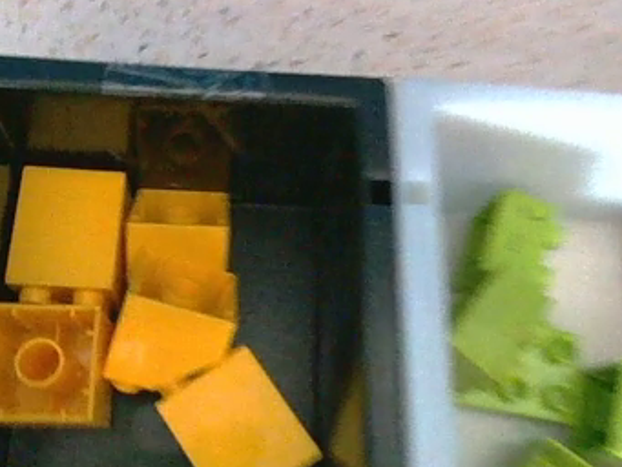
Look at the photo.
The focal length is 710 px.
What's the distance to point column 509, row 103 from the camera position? approx. 19.9 cm
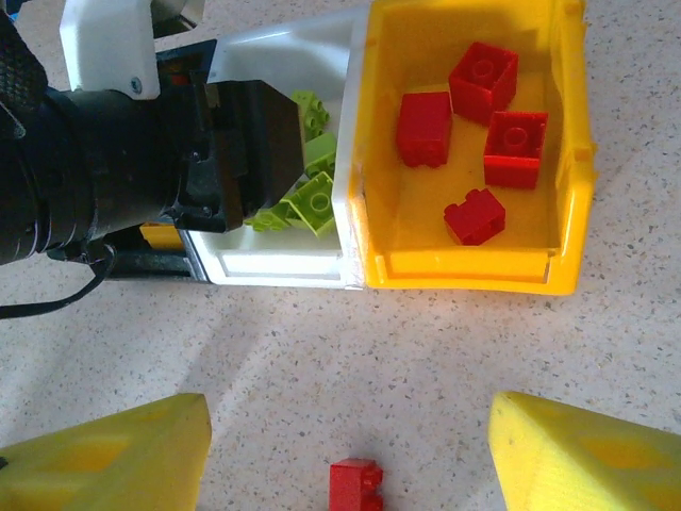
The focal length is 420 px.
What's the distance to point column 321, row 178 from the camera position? approx. 28.1 cm
